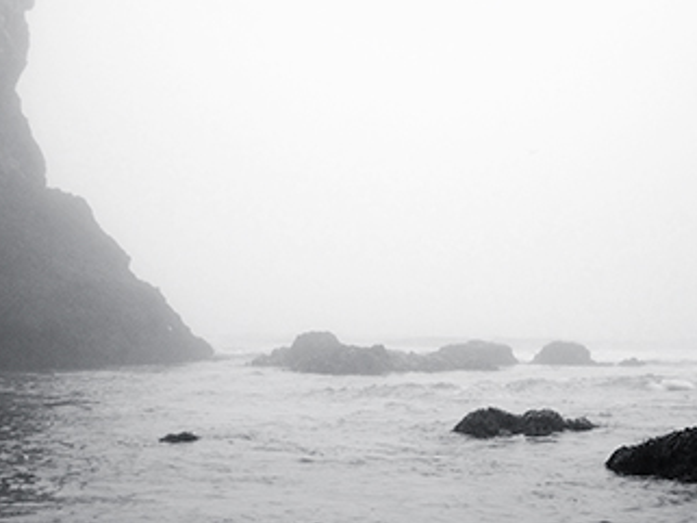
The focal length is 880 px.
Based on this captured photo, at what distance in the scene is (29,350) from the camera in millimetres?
53061

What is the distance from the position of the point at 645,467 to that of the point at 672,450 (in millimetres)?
549

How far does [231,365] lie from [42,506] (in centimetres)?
4491

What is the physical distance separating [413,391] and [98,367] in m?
23.7

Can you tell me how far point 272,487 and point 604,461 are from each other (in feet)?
22.4

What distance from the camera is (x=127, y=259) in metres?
63.8

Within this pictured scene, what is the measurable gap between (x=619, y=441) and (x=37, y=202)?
47.3 m

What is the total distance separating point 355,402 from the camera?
31.5 metres

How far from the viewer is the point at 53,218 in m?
59.4

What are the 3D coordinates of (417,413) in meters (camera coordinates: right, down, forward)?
(2.13, 4.65, 27.79)

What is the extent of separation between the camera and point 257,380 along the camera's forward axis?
42.0 m

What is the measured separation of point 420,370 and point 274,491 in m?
40.0

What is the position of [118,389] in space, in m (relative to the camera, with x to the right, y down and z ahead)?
(-9.12, 4.97, 35.06)

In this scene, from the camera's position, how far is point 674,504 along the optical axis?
1252 centimetres

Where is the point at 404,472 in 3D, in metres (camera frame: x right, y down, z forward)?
(0.97, 3.64, 15.74)

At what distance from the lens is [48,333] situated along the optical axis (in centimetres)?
5380

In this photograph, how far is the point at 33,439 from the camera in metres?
19.2

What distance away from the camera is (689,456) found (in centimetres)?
1522
